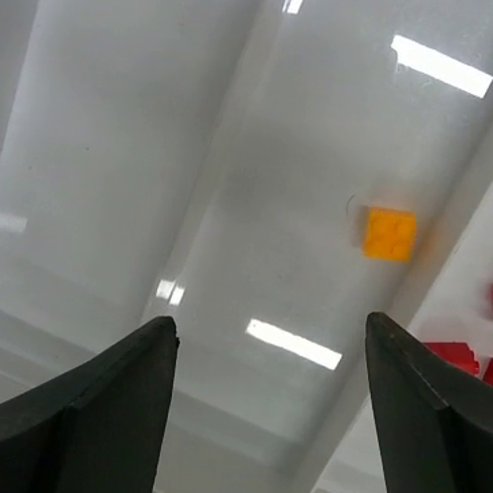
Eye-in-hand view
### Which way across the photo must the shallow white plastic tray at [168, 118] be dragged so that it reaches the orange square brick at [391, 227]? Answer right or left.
right

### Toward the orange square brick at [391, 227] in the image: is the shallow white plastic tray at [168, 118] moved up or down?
down

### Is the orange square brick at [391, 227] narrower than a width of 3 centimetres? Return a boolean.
true

